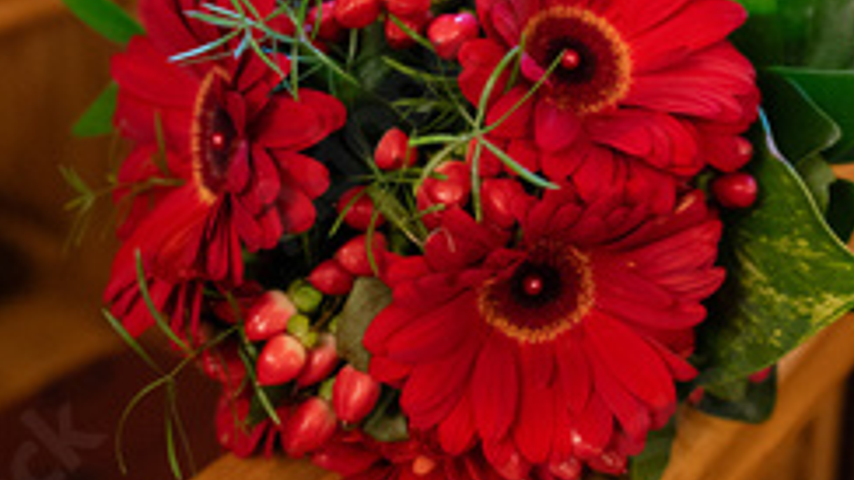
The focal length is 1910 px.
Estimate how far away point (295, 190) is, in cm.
51.8
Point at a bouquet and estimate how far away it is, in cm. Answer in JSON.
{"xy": [491, 166], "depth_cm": 51.5}
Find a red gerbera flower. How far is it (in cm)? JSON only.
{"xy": [208, 141], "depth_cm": 53.6}
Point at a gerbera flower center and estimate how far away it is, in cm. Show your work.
Pixel: (211, 138)
Endpoints: (211, 197), (215, 71)
Apparent size = √((215 - 211)² + (197 - 71)²) = 126 px
True size ≈ 3.5 cm
Depth = focal length · true size / apparent size = 1910 · 3.5 / 126 = 53.1 cm
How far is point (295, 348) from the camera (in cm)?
52.8
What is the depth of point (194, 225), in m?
0.53
